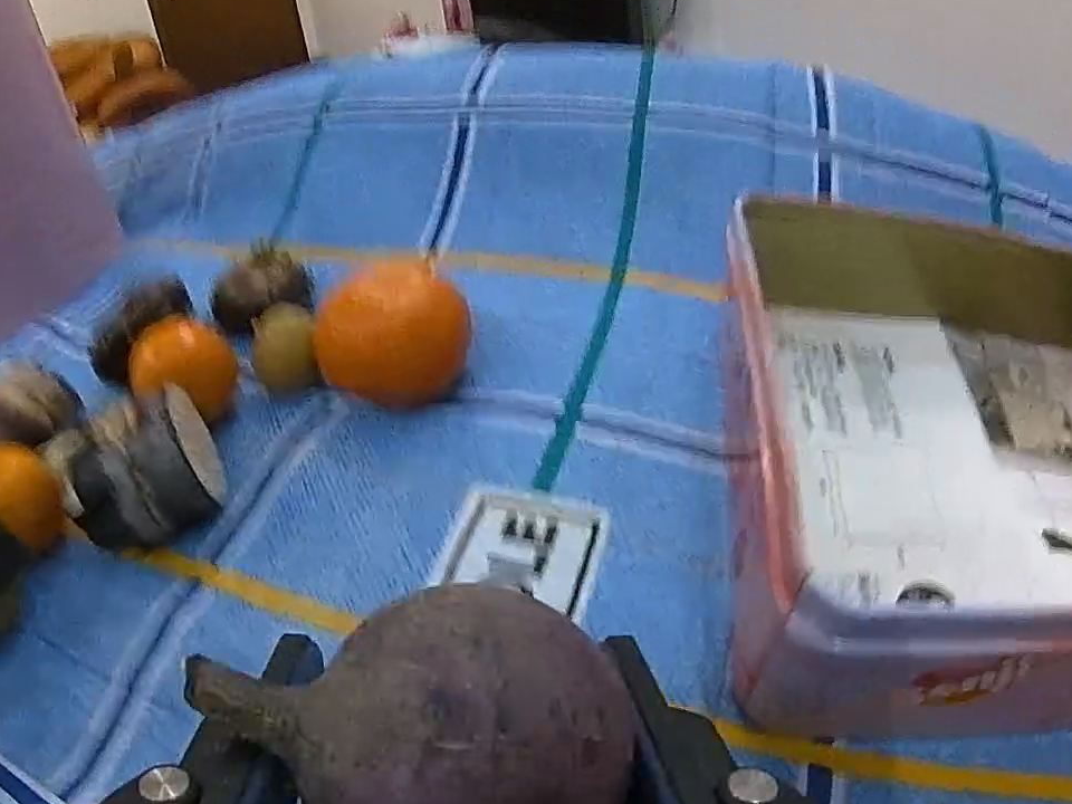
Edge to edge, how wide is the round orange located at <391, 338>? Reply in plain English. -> For the round orange located at <391, 338>, the width is 47 millimeters.
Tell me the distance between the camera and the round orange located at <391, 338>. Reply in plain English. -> From the viewpoint of this photo, the round orange located at <391, 338> is 193 millimeters away.
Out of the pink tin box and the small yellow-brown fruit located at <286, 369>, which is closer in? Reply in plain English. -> Of the pink tin box and the small yellow-brown fruit located at <286, 369>, the lower depth value goes to the pink tin box.
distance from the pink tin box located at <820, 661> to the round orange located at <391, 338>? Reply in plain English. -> A straight line from the pink tin box located at <820, 661> to the round orange located at <391, 338> would be 140 millimeters long.
